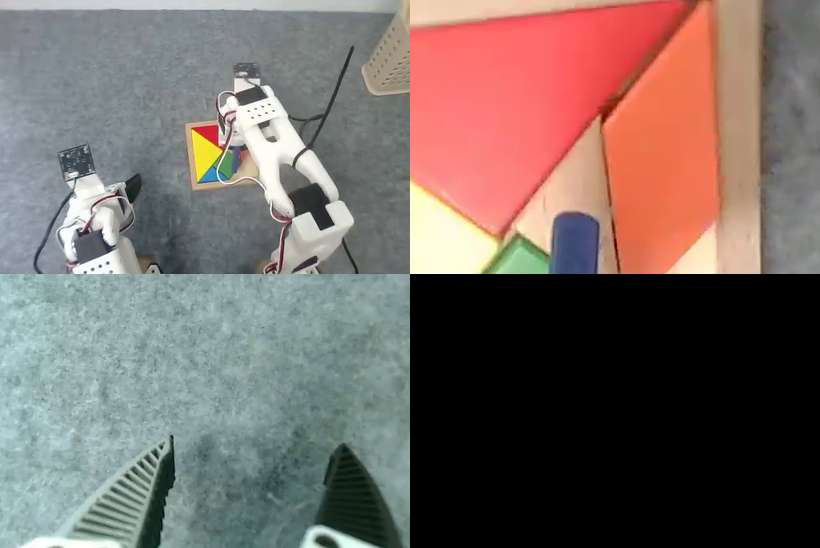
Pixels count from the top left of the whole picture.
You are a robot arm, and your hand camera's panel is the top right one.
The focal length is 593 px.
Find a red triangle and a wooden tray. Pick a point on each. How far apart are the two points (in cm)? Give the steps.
Red triangle: pixel (478, 101), depth ≈ 13.5 cm
Wooden tray: pixel (741, 101), depth ≈ 13.3 cm
Gap in the image plane ≈ 5.9 cm
Depth gap = 13.5 − 13.3 = 0.2 cm
Straight-line distance = √(gap in the image plane² + depth gap²) = √(5.9² + 0.2²) = 5.9 cm
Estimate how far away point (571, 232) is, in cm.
11.5
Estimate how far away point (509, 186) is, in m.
0.14
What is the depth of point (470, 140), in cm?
13.9
